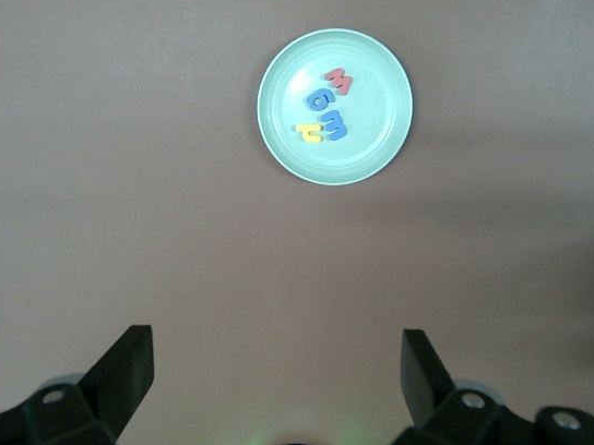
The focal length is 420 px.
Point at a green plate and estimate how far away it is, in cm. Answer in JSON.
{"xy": [389, 142], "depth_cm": 56.0}
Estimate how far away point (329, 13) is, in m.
0.543
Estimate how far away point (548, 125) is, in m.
0.561
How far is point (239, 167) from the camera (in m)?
0.595
